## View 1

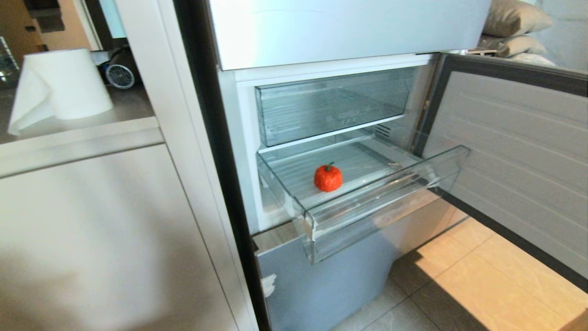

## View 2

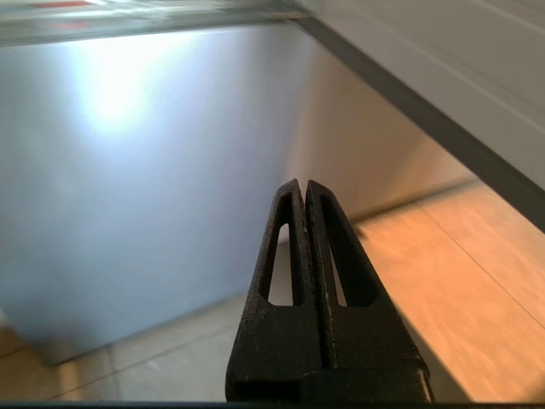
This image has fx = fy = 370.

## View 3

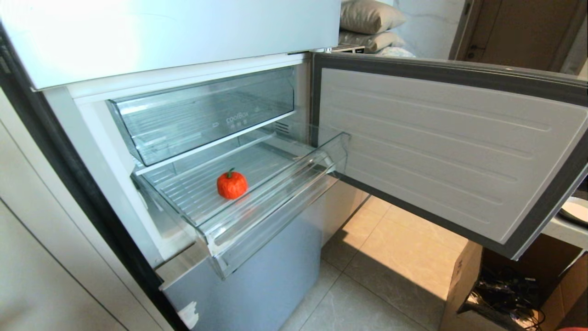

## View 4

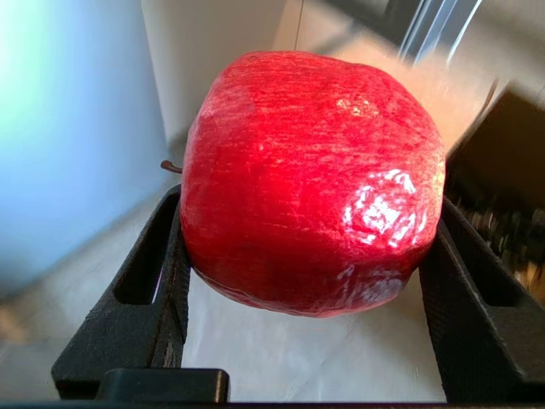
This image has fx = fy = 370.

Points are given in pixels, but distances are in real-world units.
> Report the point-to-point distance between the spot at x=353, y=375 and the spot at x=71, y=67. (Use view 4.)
roughly 95.6 cm
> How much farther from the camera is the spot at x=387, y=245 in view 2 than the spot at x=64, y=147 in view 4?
61.6 cm
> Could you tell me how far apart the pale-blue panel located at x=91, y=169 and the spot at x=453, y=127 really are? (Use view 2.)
roughly 52.5 cm
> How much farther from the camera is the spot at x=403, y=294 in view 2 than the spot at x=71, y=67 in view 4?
57.5 cm
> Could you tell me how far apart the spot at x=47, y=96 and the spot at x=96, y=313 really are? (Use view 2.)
roughly 54.7 cm
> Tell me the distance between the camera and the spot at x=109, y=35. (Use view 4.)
roughly 69.7 cm
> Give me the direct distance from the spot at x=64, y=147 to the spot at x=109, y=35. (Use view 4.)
roughly 24.8 cm
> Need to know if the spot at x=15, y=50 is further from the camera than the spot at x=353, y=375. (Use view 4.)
no
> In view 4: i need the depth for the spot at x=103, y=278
roughly 102.1 cm
